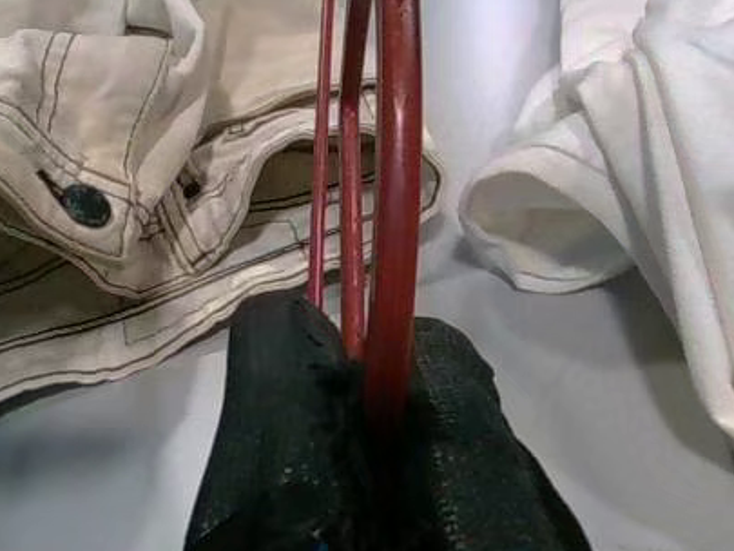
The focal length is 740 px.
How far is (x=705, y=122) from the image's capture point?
0.627ft

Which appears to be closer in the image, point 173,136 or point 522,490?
point 522,490

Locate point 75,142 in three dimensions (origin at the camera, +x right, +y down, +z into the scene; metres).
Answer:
(-0.100, -0.046, 0.242)

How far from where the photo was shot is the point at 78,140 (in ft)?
0.80

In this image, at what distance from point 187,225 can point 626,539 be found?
0.19 meters

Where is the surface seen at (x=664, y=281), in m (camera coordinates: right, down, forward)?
(0.078, 0.002, 0.198)

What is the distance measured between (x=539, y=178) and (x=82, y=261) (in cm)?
15.0

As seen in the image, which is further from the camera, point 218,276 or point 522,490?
point 218,276

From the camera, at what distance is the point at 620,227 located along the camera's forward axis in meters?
0.21

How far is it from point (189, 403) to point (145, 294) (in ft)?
0.18

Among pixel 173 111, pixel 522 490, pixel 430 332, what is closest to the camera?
pixel 522 490

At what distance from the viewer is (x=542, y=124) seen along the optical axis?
299 millimetres

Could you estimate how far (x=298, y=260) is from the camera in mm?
283

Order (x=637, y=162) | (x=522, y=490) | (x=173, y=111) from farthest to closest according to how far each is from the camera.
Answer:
(x=173, y=111) → (x=637, y=162) → (x=522, y=490)

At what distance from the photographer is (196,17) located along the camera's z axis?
0.32m

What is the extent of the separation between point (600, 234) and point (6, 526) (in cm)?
20.6

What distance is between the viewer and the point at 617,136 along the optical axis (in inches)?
8.27

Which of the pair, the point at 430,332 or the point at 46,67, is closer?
the point at 430,332

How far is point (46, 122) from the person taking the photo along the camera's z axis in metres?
0.23

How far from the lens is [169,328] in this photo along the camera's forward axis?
269 mm

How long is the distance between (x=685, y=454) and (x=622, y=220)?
0.07 meters

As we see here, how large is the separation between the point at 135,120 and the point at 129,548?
5.88 inches

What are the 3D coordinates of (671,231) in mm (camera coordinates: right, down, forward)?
(76, -11, 188)
